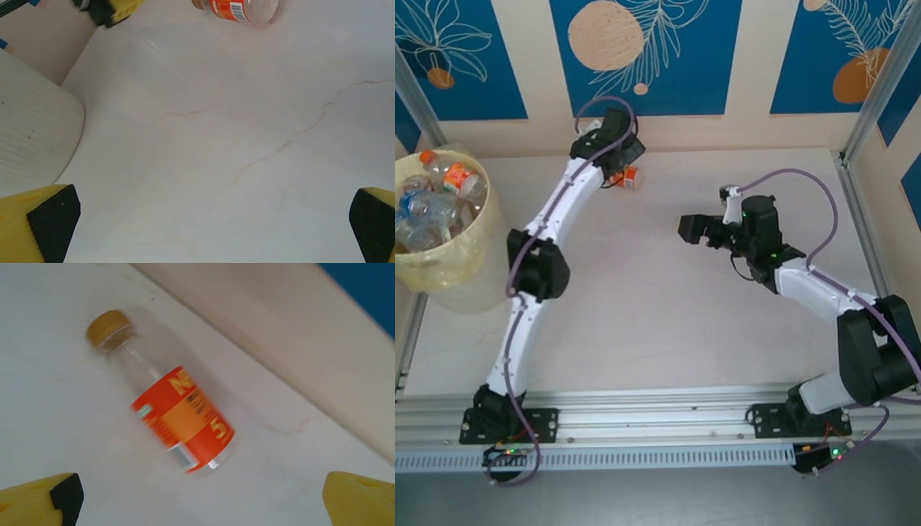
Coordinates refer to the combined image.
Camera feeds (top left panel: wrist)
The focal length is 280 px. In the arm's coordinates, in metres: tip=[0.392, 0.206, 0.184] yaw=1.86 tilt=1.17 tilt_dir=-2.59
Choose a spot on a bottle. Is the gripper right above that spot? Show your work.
Bottle: at (236, 0)
Going straight down, the gripper lands at: (330, 257)
Error right in the picture ≈ -0.035 m
Error up in the picture ≈ 0.279 m
Picture right, in the arm's axes = (cos(yaw), sin(yaw)) = (cos(1.86), sin(1.86)) = (-0.285, 0.958)
Picture up, in the arm's axes = (-sin(yaw), cos(yaw)) = (-0.958, -0.285)
Move = error right × picture right + error up × picture up = -0.035 × (-0.285, 0.958) + 0.279 × (-0.958, -0.285) = (-0.257, -0.113) m
Target = tip + move = (0.392, 0.206) + (-0.257, -0.113) = (0.135, 0.093) m
Length of the move = √((-0.257)² + (-0.113)²) = 0.281 m
Lined up (within 0.02 m)? 0.281 ≥ 0.02, so no
